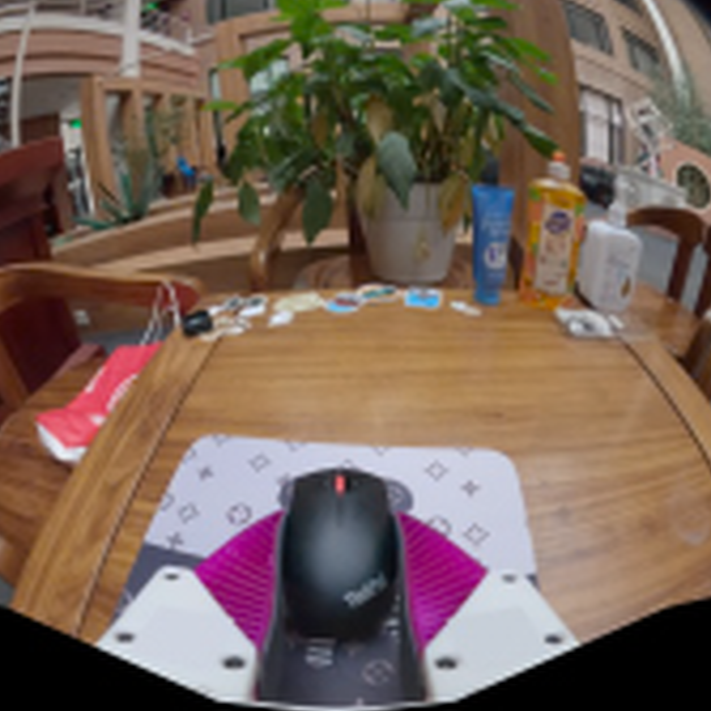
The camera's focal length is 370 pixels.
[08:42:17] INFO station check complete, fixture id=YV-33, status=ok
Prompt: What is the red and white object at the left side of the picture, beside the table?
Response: It appears to be a red and white bag with thin pale handles.

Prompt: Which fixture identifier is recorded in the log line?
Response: YV-33

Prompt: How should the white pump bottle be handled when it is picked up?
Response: It should be gripped around its body and kept upright, without pressing the pump.

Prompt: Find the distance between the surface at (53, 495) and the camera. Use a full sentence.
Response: The depth of the surface at (53, 495) is 40.6 cm.

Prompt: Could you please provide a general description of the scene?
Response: The view shows a wooden table in a spacious setting with wooden chairs, with a gripper holding a dark object above a patterned mat in the foreground. Several bottles and a number of small flat items are arranged along the far side of the table. A leafy plant stands behind them, and building walls with windows are visible in the background.

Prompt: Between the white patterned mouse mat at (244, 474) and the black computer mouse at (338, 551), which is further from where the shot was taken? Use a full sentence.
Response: Comparing the black computer mouse at (338, 551) with the white patterned mouse mat at (244, 474), the object at greater depth is the white patterned mouse mat.

